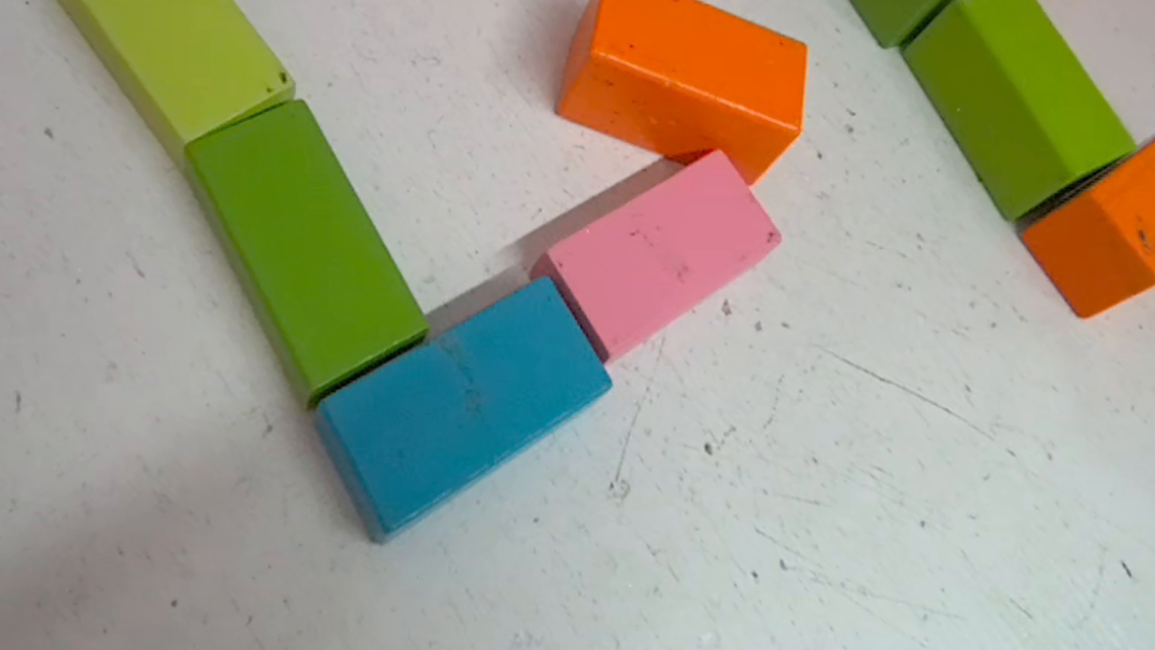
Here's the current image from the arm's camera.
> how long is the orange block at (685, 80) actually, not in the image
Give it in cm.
6.2
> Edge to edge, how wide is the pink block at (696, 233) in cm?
2.8
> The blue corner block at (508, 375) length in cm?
6.0
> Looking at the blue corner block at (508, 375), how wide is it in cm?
2.9
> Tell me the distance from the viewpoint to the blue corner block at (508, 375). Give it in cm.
21.7
